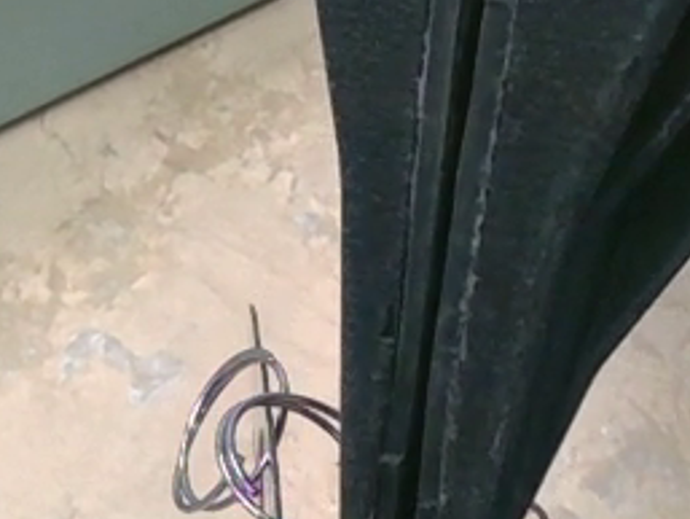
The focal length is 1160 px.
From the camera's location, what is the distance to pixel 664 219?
119 mm

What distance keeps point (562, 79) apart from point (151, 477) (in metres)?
0.41

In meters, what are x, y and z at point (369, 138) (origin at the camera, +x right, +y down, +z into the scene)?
(0.002, -0.009, 0.093)

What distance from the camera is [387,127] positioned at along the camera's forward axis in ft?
0.30

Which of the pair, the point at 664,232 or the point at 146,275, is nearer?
the point at 664,232

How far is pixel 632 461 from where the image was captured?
18.20 inches

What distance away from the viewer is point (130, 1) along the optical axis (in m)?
0.62

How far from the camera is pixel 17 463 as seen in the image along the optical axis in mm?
480

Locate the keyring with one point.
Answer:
(224, 436)

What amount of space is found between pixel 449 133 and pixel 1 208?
1.739 feet

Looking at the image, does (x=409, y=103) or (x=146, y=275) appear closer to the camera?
(x=409, y=103)

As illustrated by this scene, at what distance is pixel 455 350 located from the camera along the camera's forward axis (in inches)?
3.75

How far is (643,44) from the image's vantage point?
82mm

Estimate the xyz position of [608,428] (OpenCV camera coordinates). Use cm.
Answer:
(11.0, 7.1, 47.4)

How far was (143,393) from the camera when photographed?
50.2 cm

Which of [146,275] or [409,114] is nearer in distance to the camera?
[409,114]

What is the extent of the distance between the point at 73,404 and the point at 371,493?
41.6 cm
